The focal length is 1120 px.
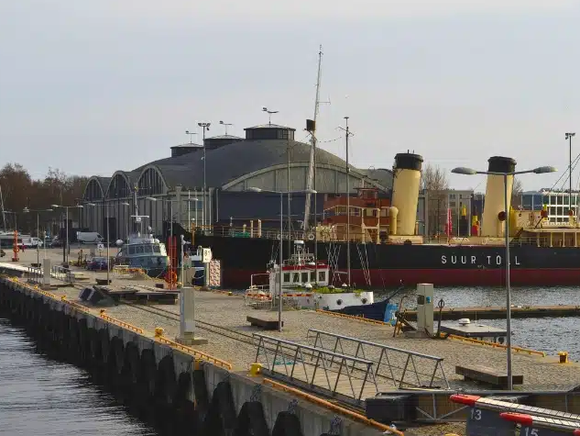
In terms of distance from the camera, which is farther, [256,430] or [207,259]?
[207,259]

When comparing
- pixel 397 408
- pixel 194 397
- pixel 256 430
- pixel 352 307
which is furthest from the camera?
pixel 352 307

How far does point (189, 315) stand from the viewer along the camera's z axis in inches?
1461

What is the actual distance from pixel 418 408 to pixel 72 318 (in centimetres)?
3436

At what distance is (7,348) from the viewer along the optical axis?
57905mm

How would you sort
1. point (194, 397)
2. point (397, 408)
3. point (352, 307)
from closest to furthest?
point (397, 408)
point (194, 397)
point (352, 307)

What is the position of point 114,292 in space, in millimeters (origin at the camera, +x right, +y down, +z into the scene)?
(-9105, 3862, 58427)

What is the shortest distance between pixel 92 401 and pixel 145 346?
2.94m

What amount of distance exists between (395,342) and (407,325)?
3365mm

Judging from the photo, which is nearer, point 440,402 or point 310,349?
point 440,402

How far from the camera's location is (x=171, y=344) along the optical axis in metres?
36.7

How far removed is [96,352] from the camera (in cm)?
4783

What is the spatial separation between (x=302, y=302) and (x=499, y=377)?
101 feet

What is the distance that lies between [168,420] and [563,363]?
1219cm

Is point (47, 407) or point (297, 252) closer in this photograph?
point (47, 407)

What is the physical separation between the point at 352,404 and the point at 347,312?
29.4 metres

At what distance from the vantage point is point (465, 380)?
92.2ft

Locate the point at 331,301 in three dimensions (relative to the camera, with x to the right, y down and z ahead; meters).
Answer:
(2.08, 4.21, 56.70)

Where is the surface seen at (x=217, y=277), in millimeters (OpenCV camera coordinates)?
(-5090, 4189, 78922)

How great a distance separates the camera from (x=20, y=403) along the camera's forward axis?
129 ft

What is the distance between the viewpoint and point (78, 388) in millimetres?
42781

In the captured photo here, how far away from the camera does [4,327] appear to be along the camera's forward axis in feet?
230

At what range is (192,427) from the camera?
1330 inches
